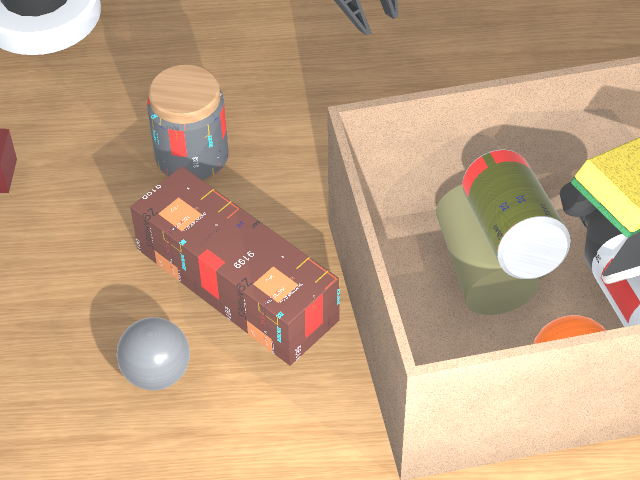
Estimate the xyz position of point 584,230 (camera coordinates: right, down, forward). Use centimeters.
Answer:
(26.5, -1.0, 143.7)

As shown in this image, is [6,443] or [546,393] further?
[6,443]

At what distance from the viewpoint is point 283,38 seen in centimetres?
161.6

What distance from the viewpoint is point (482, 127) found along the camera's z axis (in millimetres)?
1372

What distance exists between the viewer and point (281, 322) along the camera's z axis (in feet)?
4.26

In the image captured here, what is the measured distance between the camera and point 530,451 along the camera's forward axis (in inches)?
50.25

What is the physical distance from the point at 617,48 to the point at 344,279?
17.45 inches

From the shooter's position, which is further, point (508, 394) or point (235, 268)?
point (235, 268)

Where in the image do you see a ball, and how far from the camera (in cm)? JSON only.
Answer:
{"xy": [153, 353], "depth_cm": 128.2}

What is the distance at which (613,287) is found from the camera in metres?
1.31

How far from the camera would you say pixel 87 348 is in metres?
1.36

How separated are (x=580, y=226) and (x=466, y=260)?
16.1 cm

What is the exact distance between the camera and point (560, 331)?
127.6 cm

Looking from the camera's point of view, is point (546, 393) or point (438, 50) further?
point (438, 50)

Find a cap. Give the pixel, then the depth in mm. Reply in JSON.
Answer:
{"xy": [575, 202], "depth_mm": 1387}

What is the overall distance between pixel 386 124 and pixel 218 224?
0.18 metres

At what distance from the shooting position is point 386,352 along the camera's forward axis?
4.004 feet

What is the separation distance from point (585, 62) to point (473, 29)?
132 mm

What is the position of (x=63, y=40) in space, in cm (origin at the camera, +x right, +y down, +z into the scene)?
(-28.5, -22.1, 159.3)
